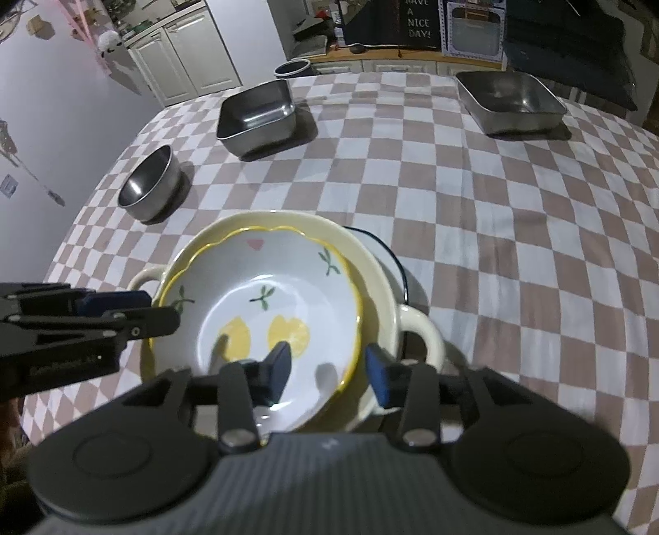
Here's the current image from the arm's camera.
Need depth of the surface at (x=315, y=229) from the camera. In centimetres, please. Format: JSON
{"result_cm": 20.8}
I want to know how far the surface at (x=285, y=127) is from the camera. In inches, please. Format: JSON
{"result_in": 13.2}
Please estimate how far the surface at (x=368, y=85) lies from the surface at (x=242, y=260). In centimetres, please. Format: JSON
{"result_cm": 35.7}
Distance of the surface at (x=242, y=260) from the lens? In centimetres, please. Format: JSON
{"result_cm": 22.5}
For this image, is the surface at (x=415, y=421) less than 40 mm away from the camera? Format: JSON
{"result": false}
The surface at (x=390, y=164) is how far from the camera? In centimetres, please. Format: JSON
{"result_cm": 30.8}
